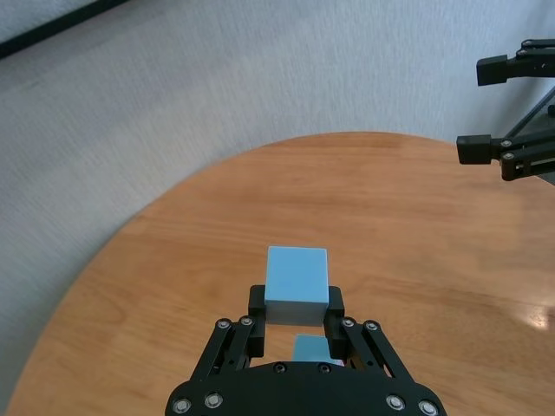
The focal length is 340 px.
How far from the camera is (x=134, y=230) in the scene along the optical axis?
0.470 metres

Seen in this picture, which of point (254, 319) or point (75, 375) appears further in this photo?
point (75, 375)

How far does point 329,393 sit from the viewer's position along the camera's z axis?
9.9cm

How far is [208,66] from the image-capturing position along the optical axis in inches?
18.49

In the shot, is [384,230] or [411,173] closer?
[384,230]

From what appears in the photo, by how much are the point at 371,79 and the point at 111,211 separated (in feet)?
1.829

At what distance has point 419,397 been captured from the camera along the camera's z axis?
9.7 cm

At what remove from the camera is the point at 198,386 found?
10.1 centimetres

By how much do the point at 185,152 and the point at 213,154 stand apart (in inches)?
1.95

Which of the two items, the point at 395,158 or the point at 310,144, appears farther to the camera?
the point at 310,144

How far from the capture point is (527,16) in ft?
3.394

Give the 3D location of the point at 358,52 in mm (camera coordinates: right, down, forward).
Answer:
(162, -302, 643)

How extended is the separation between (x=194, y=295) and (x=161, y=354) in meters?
0.065

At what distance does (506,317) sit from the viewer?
0.271 meters

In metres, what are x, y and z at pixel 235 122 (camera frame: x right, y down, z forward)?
(-0.060, -0.141, 0.539)

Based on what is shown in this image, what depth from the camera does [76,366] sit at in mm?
346

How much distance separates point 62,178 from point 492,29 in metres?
1.111
